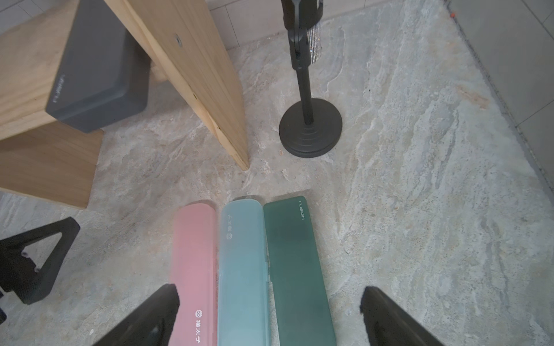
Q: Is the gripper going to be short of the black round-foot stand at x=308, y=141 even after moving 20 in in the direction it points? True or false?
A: False
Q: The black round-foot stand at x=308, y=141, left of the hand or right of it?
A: Right
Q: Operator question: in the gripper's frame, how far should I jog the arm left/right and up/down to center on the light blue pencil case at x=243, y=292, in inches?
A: Left: 1.6 in, then down: 7.0 in
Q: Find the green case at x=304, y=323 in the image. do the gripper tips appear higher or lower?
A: Higher
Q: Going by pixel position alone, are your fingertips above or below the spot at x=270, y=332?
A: Above
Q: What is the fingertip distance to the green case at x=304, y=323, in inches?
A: 8.1 in
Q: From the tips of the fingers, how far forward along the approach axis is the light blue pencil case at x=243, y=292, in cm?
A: 13.0 cm
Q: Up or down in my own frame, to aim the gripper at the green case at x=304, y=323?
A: Down
